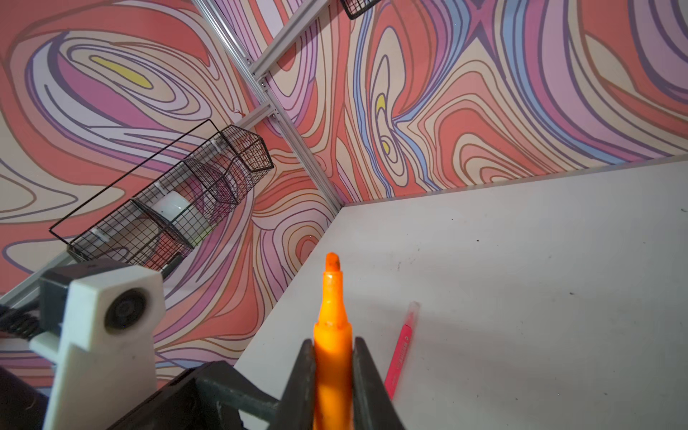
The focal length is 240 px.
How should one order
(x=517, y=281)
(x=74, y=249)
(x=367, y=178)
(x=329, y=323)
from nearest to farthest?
(x=329, y=323), (x=517, y=281), (x=74, y=249), (x=367, y=178)

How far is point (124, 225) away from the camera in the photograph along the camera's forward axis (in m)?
0.470

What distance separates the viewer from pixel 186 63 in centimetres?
58.0

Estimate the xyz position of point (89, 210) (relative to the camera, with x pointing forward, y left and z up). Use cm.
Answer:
(45.1, 45.5, 0.7)

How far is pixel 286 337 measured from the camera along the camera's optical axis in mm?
521

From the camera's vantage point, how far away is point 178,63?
0.569 m

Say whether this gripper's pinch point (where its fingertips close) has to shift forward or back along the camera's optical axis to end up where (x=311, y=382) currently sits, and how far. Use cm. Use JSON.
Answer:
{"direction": "back", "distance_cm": 2.4}

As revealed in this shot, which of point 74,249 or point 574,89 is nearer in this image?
point 574,89

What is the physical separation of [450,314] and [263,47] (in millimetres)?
701

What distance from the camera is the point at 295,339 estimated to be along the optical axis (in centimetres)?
50.0

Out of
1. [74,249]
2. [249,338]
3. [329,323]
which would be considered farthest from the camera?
[249,338]

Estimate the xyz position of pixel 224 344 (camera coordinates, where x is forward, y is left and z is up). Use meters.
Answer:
(0.599, 0.269, -0.302)

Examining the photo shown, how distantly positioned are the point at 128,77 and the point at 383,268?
0.652 metres

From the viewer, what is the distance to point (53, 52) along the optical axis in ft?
1.429

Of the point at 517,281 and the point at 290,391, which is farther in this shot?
the point at 517,281

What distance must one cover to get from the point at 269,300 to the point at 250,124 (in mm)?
460

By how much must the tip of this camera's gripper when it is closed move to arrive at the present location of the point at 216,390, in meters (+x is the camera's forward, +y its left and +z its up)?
(0.056, 0.073, -0.052)

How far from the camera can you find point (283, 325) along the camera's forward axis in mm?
557

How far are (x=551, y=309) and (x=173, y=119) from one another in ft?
2.471

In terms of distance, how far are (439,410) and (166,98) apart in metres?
0.734

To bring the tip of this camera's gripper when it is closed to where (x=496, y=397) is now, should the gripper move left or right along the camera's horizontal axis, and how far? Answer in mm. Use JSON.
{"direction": "right", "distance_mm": 181}

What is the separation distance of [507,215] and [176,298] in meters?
0.697

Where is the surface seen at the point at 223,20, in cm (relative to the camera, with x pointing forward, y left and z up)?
(62.7, 28.3, 47.2)

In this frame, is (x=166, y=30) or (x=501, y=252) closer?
(x=501, y=252)

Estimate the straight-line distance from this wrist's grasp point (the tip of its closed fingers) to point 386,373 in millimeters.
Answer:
312

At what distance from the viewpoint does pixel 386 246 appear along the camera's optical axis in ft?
1.814

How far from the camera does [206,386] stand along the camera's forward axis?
0.502 feet
